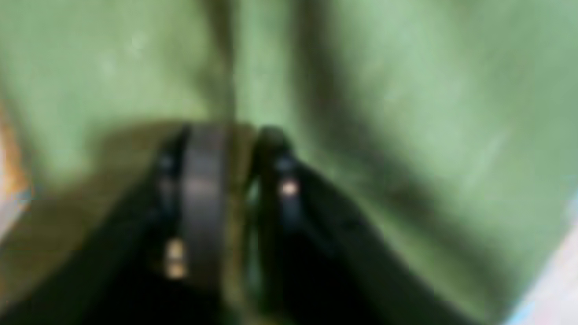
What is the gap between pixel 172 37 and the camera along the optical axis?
0.425 ft

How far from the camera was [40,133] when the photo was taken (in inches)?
4.37

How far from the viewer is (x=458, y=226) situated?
147 millimetres

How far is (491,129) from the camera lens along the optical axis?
0.512ft

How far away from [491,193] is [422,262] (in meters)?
0.033

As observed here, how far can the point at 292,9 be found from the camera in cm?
13.5

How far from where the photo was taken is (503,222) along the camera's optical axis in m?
0.152

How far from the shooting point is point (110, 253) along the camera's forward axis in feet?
0.233

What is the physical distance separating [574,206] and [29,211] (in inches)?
7.56

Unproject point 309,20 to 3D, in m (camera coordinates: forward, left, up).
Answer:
(0.136, -0.005, 0.043)

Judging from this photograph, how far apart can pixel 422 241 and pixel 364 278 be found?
3.17 inches

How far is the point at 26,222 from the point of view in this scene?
109 millimetres

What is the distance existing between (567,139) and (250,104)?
0.120m

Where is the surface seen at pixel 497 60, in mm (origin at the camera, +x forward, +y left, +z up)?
(163, -71, 35)

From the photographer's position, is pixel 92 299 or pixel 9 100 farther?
pixel 9 100

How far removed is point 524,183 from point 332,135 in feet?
0.233

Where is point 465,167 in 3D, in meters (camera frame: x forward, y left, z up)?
(0.148, -0.056, -0.002)

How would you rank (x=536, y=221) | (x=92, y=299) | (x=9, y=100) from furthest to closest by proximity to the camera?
(x=536, y=221) → (x=9, y=100) → (x=92, y=299)

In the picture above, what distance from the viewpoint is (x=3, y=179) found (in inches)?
4.39

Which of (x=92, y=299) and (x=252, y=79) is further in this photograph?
(x=252, y=79)

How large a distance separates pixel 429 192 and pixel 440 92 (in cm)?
3.3

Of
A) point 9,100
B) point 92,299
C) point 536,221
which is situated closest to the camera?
point 92,299

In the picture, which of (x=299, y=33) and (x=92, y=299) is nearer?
(x=92, y=299)
